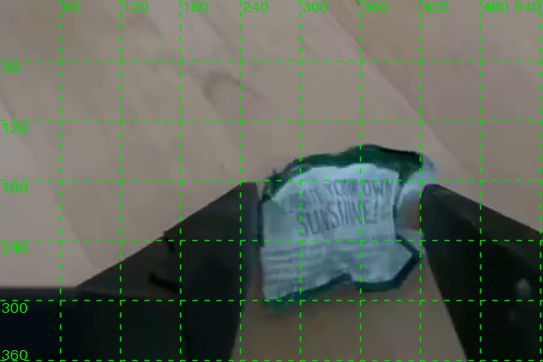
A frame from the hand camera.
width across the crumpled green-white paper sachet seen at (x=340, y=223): 4 cm.
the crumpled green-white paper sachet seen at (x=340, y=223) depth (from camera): 9 cm.
